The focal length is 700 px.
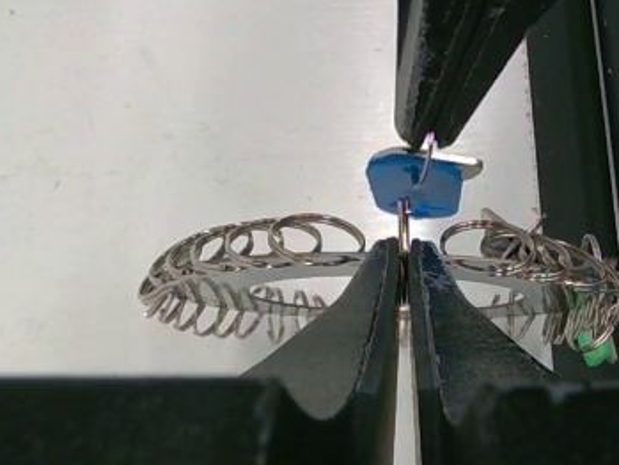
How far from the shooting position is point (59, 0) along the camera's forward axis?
36.6 cm

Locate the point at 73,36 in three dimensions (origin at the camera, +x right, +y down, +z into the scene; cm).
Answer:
(-11.7, -9.9, 36.1)

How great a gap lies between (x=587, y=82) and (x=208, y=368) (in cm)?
21.5

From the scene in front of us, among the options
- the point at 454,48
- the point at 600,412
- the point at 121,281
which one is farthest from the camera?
the point at 121,281

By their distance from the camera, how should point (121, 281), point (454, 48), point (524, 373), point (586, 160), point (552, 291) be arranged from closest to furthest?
point (524, 373) < point (454, 48) < point (552, 291) < point (586, 160) < point (121, 281)

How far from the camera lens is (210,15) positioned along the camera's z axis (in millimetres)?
349

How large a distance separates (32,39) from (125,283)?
0.136 meters

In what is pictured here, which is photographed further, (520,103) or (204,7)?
(204,7)

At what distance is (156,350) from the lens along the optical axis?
321mm

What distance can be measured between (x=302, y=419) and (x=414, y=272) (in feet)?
0.275

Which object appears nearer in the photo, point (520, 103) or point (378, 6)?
point (520, 103)

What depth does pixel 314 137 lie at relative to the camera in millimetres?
326

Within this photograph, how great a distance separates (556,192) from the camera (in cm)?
30.2

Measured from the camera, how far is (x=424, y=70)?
0.400ft

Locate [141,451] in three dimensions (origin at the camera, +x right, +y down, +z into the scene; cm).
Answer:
(-0.8, 1.0, 3.4)

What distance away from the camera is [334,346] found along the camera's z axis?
0.298 ft

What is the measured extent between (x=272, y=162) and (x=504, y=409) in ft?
0.979

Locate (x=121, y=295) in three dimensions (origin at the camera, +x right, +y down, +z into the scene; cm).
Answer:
(-8.2, 2.7, 32.8)

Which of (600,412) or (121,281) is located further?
(121,281)

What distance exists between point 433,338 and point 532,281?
0.096 metres

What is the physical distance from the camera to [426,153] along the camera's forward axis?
150mm

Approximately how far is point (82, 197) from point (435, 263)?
0.825 feet

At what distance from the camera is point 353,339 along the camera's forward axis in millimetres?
92
